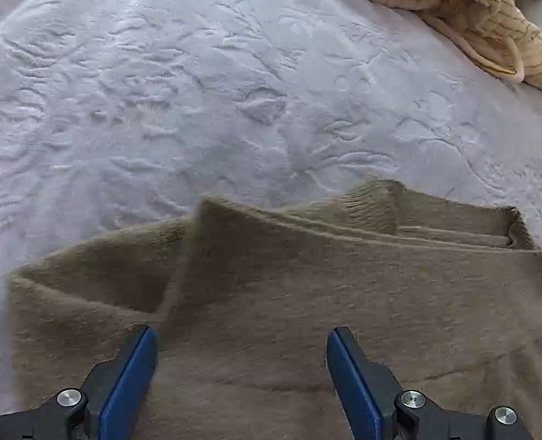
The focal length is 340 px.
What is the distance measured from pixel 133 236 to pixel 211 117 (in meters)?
0.075

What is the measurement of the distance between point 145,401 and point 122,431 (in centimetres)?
3.6

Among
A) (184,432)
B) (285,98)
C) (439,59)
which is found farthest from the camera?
(439,59)

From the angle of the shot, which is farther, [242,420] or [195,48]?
[195,48]

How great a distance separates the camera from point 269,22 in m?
0.213

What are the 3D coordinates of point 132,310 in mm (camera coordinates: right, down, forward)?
(-50, 33, 112)

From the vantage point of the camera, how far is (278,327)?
0.123 meters

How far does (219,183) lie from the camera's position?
0.148 metres

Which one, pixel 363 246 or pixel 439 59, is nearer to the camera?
pixel 363 246

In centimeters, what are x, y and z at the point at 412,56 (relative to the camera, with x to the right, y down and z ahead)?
(13.5, -15.3, 26.7)

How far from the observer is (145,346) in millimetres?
94

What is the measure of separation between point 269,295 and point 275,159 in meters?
0.070

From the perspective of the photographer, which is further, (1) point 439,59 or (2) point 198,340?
(1) point 439,59

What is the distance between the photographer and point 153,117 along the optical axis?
14.9 centimetres

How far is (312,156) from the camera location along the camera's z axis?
0.573 feet

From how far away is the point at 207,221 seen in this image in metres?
0.119

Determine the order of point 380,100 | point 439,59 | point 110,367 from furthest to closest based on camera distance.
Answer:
point 439,59
point 380,100
point 110,367

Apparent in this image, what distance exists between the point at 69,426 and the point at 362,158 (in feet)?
0.607

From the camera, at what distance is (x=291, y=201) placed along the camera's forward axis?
159mm

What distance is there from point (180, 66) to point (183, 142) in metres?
0.053

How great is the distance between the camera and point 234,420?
0.107 m

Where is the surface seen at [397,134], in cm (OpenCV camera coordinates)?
(8.6, -5.8, 21.0)

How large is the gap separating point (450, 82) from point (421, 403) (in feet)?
0.985
